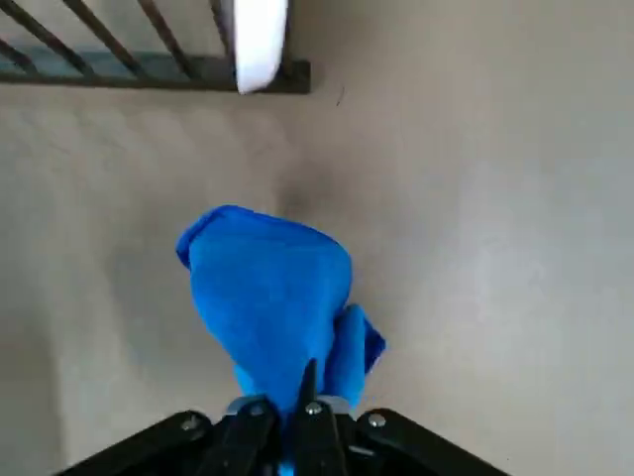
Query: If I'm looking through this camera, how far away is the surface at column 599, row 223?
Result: 13.9 inches
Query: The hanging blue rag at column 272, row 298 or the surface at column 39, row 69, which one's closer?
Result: the hanging blue rag at column 272, row 298
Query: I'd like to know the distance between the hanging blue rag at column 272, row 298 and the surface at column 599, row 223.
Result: 13.5 inches
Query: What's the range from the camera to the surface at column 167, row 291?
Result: 12.6 inches
